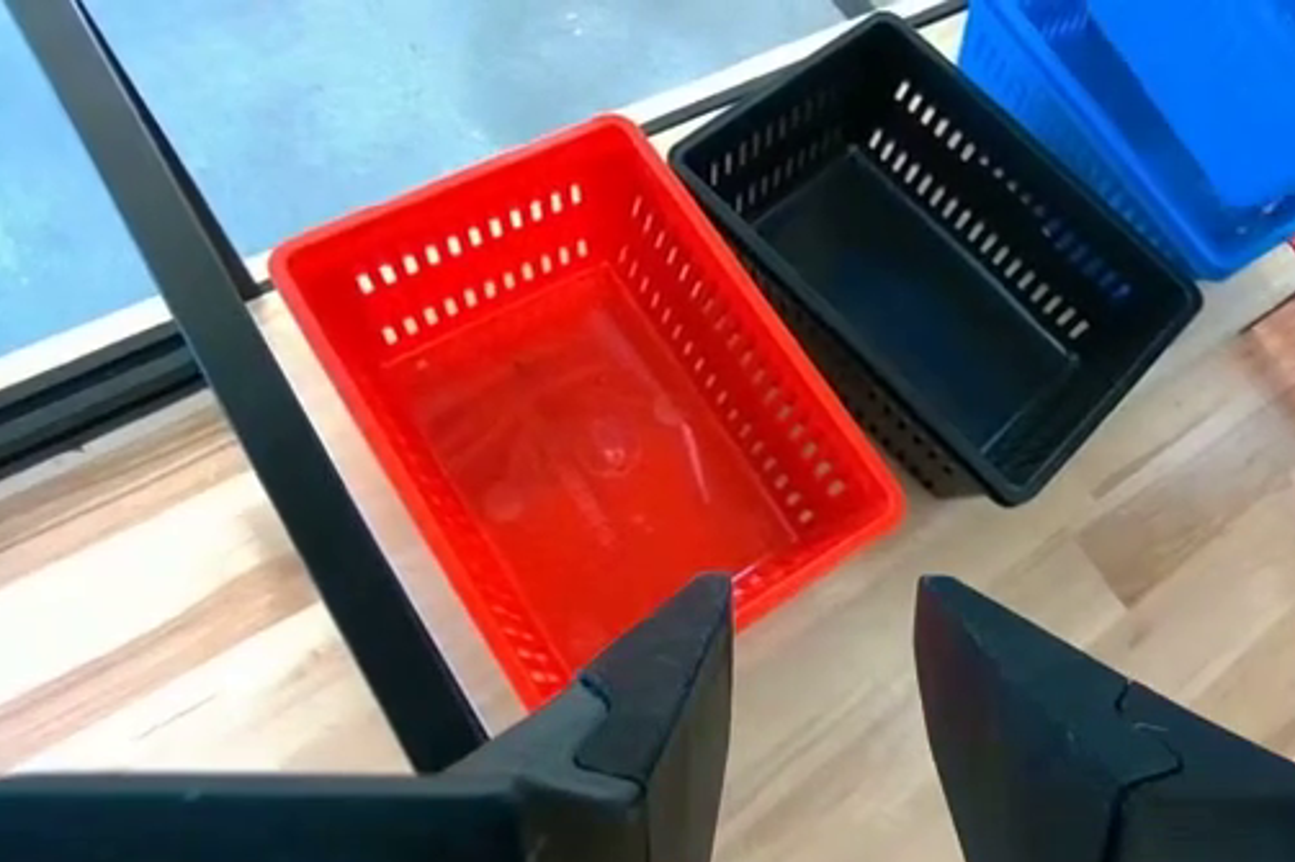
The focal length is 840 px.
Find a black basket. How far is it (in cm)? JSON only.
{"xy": [935, 245], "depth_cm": 34.5}
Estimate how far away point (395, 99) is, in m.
1.318
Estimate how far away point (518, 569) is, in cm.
26.8
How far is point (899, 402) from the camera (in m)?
0.268
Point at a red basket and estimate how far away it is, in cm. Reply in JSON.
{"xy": [565, 410], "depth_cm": 28.9}
